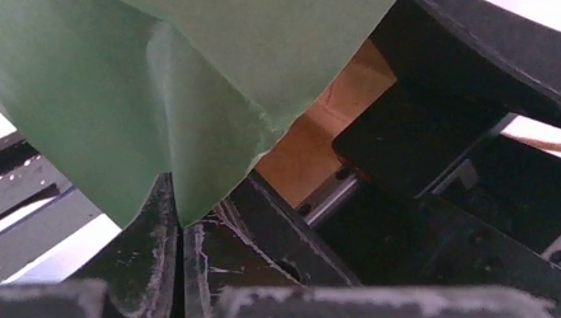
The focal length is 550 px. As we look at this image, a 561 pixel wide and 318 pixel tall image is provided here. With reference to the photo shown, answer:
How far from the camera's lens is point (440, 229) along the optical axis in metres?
0.170

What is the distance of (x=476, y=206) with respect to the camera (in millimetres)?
183

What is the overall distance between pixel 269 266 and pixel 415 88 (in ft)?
0.468

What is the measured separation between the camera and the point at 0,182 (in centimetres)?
41.4

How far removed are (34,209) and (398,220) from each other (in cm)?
38.5

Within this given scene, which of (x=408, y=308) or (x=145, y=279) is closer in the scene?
(x=408, y=308)

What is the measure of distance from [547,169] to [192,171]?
11.7cm

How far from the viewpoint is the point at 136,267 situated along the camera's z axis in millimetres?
80

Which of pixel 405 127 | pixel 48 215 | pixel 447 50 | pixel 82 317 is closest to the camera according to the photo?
pixel 82 317

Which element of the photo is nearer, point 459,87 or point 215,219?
point 215,219

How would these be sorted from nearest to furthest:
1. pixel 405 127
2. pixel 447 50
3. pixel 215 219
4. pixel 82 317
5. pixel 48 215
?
1. pixel 82 317
2. pixel 215 219
3. pixel 447 50
4. pixel 405 127
5. pixel 48 215

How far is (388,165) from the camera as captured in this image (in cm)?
19.3

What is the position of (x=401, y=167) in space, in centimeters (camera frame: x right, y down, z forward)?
(3.9, 0.2, 19.0)

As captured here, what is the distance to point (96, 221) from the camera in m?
0.557

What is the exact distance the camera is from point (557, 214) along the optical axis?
0.169 m

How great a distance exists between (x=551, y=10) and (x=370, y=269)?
66.9cm

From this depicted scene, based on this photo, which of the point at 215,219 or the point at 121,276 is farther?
the point at 215,219

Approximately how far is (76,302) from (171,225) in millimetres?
69

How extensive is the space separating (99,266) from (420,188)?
12.2cm

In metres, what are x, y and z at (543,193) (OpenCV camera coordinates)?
(0.076, 0.010, 0.176)

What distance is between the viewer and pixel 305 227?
0.518 feet

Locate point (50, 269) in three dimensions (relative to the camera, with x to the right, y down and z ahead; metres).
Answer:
(-0.230, 0.111, 0.525)

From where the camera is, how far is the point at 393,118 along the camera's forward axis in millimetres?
205
